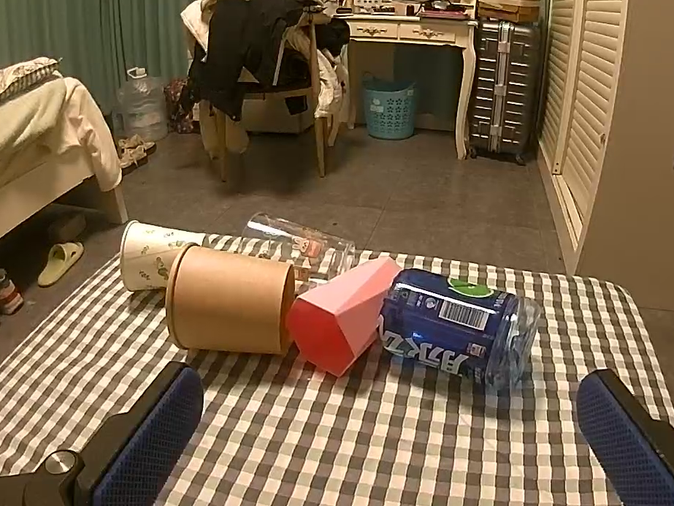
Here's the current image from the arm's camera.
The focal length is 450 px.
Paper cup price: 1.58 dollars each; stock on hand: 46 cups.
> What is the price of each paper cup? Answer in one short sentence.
Each paper cup costs 1.58 dollars.
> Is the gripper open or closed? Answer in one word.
Open
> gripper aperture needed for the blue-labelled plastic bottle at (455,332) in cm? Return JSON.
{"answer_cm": 6.8}
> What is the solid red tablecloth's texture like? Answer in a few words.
The tablecloth is checkered, not solid red.
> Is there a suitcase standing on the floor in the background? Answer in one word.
Yes
